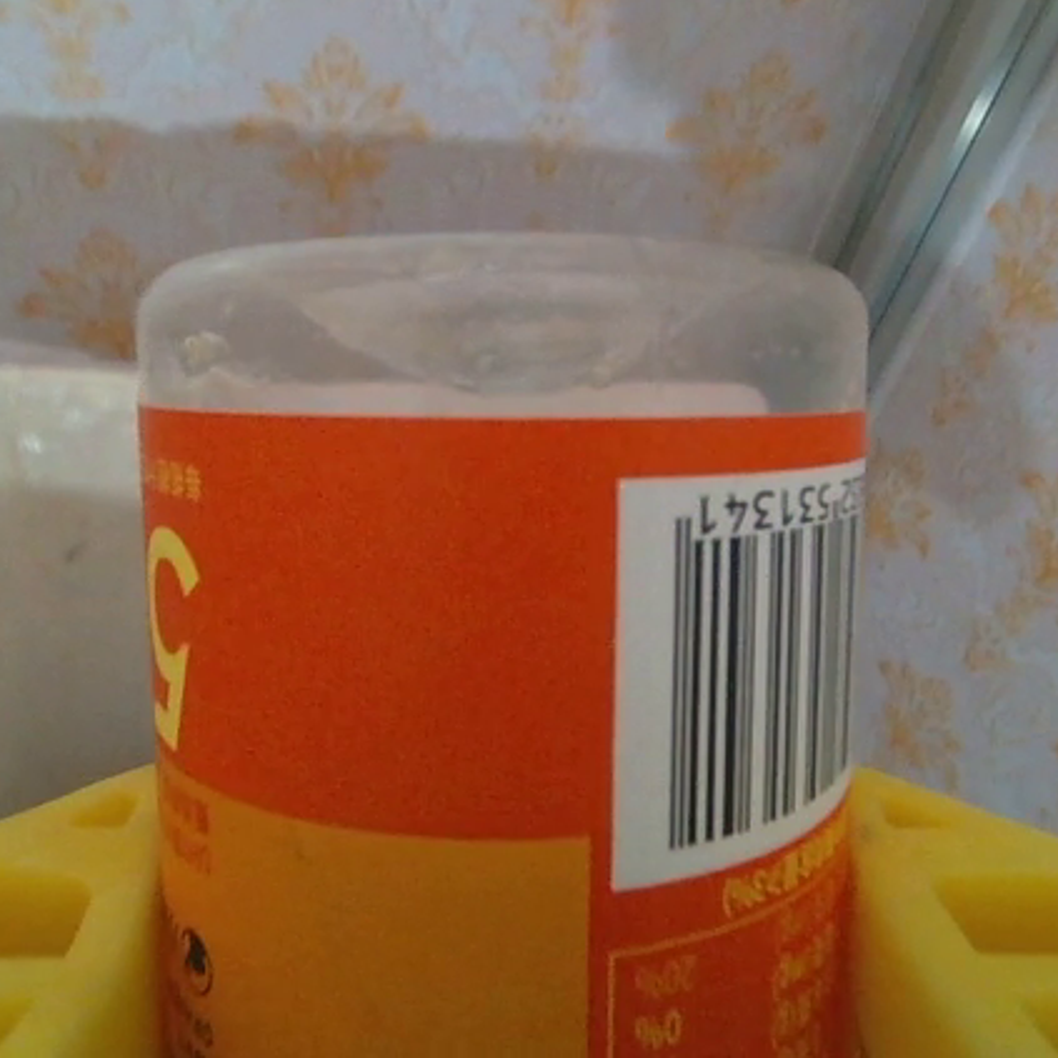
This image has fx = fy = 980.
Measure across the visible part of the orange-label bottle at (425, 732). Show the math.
Actual size ≈ 5.0 cm
Edge pixels: (158, 732), (846, 732)
Apparent size = 846 - 158 = 688 px
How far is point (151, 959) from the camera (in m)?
0.071
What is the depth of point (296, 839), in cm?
6.2
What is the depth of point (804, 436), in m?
0.066
